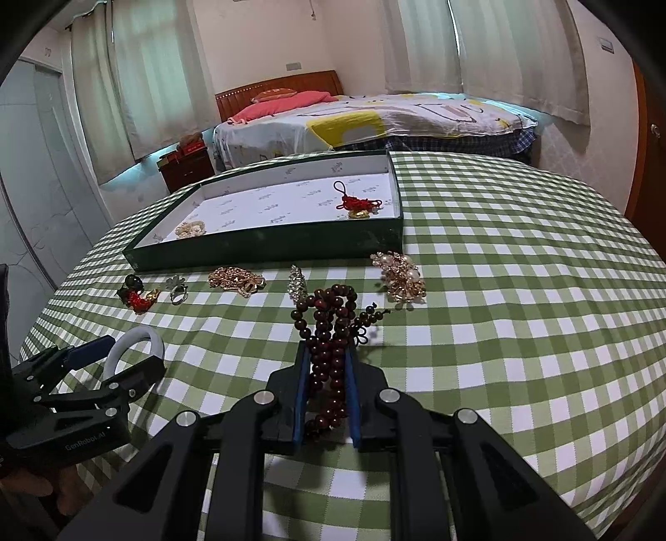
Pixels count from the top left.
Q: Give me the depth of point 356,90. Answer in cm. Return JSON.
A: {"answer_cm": 210.3}
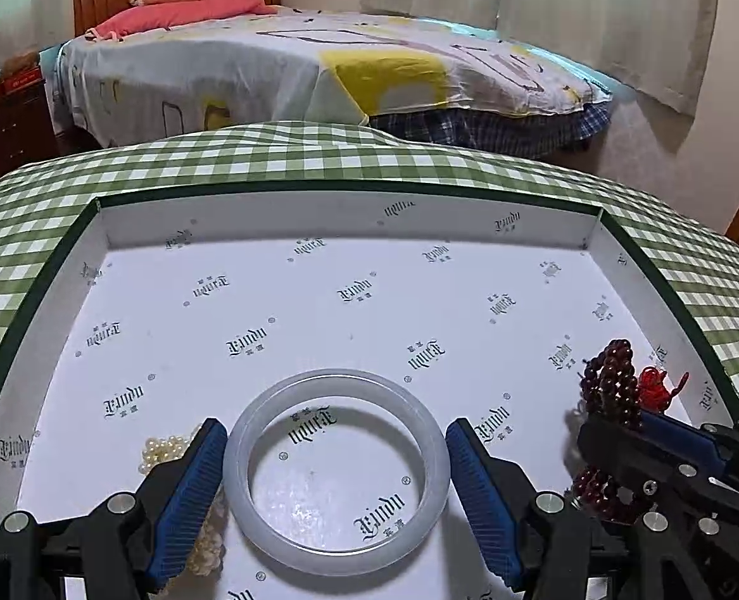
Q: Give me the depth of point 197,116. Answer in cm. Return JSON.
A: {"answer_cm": 55.8}
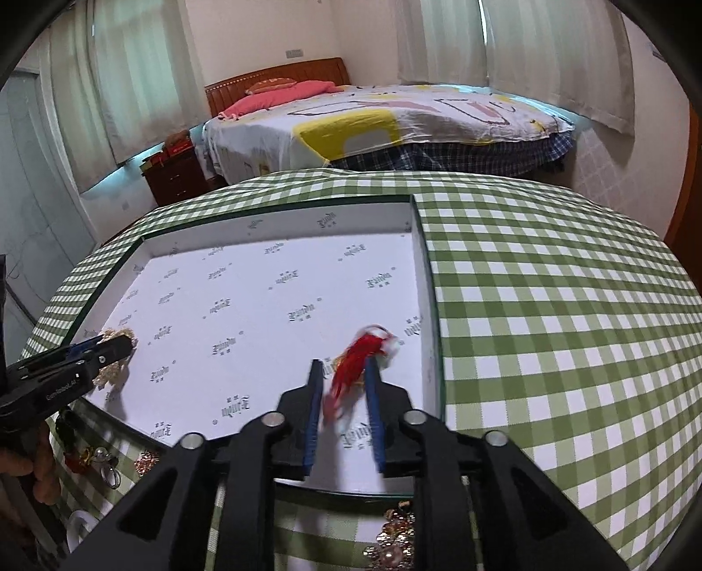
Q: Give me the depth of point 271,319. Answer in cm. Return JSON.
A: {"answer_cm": 18.1}
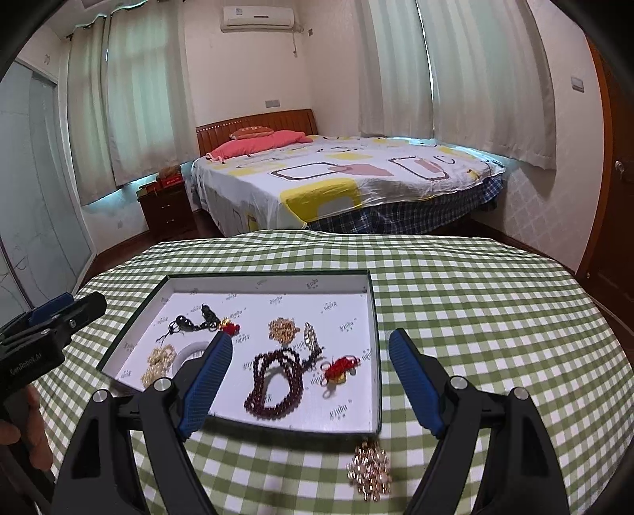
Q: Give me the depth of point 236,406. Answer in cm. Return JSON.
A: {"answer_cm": 20.5}
